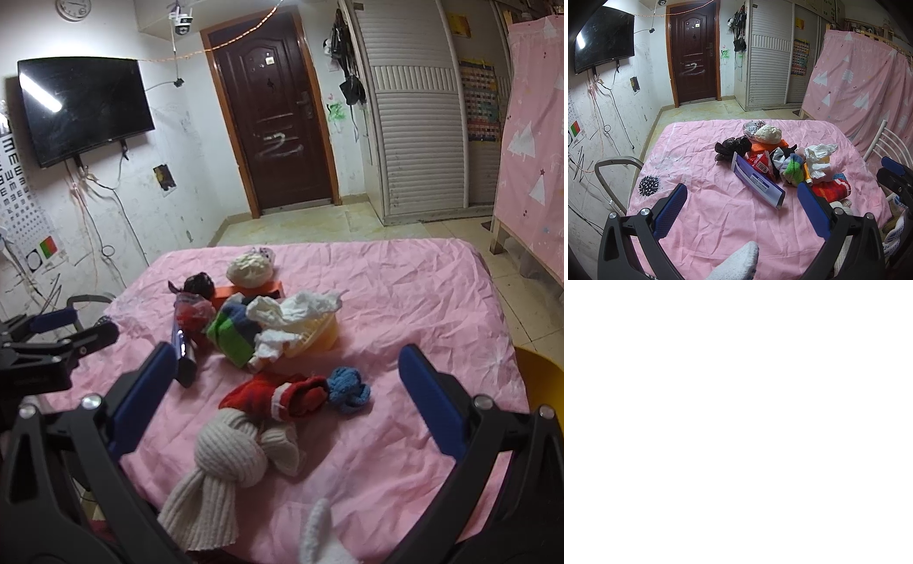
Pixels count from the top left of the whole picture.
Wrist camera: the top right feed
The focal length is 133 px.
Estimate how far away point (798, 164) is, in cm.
20.7
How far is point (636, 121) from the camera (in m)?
1.133
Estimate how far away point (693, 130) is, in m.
0.345
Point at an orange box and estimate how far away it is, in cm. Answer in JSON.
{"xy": [768, 146], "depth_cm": 27.8}
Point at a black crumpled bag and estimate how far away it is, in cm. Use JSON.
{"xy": [732, 148], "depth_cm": 25.6}
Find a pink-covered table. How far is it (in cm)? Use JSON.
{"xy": [701, 215], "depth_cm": 17.6}
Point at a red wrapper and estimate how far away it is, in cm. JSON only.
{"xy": [759, 163], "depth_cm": 20.3}
